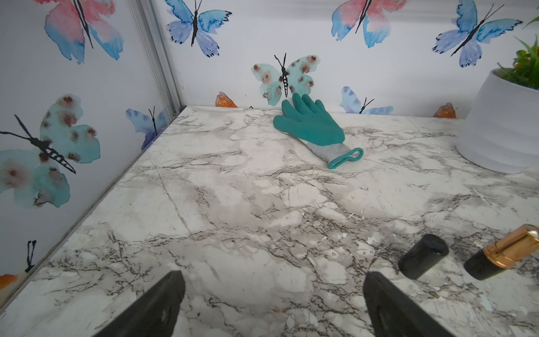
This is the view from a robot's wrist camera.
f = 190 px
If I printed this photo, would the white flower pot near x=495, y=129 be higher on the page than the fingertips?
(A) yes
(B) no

(A) yes

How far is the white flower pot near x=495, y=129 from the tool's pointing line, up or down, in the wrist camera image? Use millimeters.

20 millimeters up.

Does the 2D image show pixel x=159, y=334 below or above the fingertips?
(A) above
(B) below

(B) below

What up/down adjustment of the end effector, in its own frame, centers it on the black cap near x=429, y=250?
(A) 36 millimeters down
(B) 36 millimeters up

(A) 36 millimeters down

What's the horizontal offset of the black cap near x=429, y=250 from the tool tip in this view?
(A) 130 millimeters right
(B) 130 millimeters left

(A) 130 millimeters right

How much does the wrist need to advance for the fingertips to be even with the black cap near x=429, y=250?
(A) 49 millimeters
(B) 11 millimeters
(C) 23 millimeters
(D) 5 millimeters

(A) 49 millimeters

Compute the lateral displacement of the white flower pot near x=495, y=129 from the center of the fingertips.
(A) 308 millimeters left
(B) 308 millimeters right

(B) 308 millimeters right

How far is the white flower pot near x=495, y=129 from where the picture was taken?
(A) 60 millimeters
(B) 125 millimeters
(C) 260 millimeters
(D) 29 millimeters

(C) 260 millimeters

